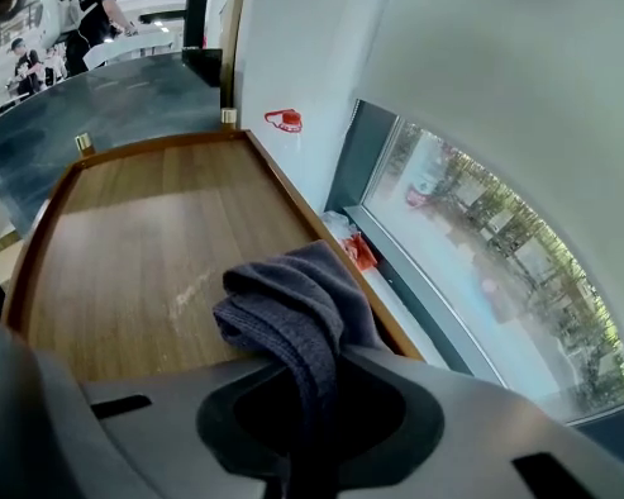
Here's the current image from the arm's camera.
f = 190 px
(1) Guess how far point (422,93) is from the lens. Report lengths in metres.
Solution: 0.206 metres
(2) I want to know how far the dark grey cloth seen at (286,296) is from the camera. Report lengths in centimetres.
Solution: 10.0 centimetres
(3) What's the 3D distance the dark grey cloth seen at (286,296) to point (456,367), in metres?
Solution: 0.486 metres
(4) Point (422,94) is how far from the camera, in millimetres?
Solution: 207 millimetres
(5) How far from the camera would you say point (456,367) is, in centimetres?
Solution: 32.9 centimetres
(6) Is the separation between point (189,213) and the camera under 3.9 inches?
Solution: nope
